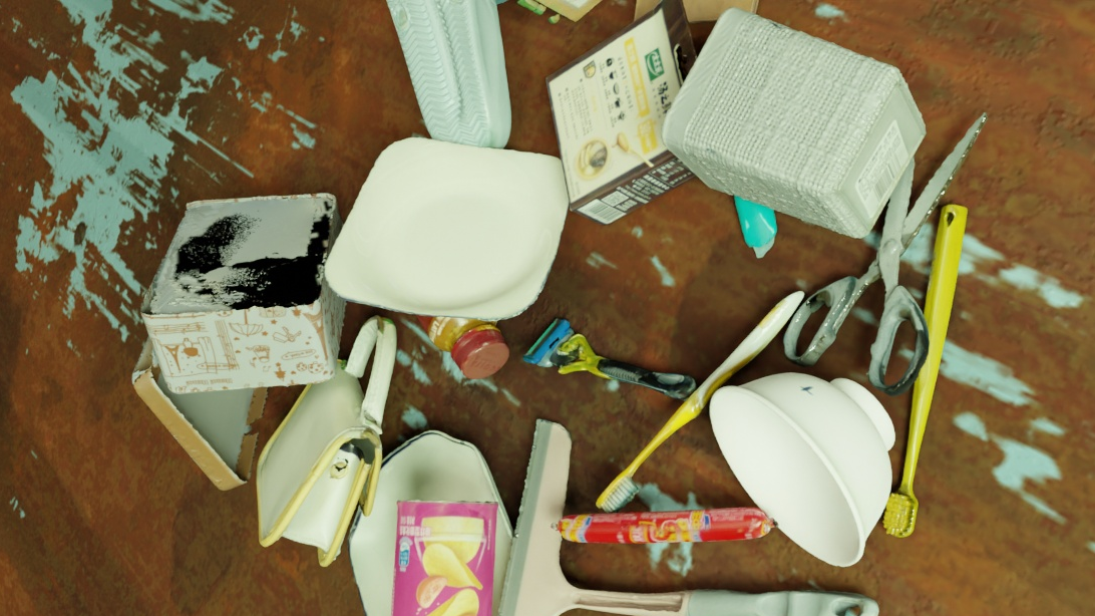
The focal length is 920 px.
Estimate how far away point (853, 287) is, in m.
0.524
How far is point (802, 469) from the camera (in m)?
0.480
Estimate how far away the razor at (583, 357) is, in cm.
63.9
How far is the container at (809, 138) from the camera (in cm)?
53.4
